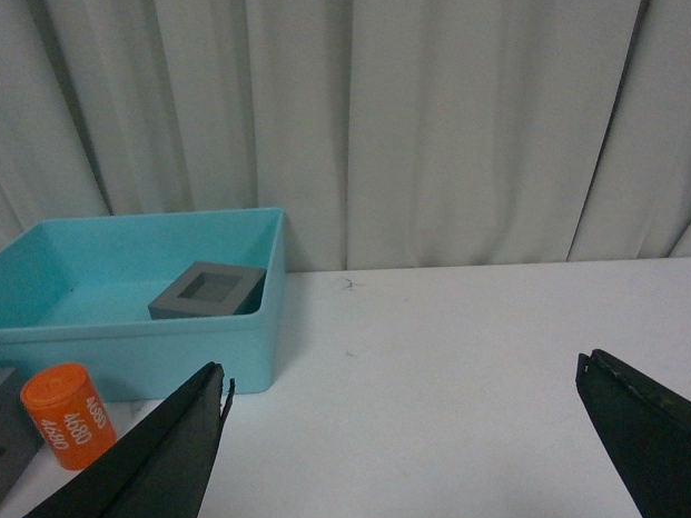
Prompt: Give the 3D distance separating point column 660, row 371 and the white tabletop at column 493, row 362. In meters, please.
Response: 0.172 m

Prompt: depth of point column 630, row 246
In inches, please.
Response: 24.5 in

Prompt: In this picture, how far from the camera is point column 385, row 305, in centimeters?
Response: 55.9 cm

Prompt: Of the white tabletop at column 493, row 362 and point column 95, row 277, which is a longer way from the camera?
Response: Point column 95, row 277

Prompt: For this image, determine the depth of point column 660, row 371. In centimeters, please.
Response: 45.3 cm

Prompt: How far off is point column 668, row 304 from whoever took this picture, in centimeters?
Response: 54.8 cm

